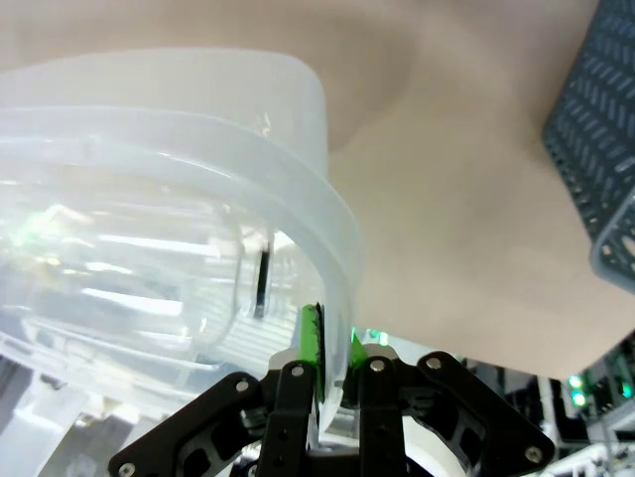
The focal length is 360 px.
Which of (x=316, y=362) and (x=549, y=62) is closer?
(x=316, y=362)

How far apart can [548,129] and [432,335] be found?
0.264m

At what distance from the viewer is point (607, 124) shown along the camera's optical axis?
0.472 feet

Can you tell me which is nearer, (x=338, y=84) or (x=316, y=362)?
(x=316, y=362)

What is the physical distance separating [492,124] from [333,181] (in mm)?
132

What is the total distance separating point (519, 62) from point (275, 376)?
238 millimetres

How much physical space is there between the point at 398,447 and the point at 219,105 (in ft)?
0.823

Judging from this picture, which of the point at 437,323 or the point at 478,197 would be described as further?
the point at 437,323

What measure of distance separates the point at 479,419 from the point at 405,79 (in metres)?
0.211

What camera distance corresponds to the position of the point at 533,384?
1935 mm

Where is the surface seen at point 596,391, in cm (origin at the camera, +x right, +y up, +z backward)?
(115.3, -59.8, -108.1)

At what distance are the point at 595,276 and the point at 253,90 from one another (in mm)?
372

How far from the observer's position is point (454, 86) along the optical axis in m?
0.217

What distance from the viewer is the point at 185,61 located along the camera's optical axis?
232 mm

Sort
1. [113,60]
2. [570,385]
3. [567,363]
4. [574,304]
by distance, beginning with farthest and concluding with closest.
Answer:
[570,385] > [567,363] > [574,304] > [113,60]

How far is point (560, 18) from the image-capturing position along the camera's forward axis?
0.164 metres

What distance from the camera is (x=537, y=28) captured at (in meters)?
0.175

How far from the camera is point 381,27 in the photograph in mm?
201

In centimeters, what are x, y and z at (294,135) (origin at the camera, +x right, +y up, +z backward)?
(-1.7, 8.1, -25.6)

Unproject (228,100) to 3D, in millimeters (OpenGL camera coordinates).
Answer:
(-66, 108, -248)

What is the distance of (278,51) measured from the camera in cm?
22.2

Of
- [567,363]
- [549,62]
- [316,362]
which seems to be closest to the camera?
[316,362]

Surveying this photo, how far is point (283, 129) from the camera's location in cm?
25.5
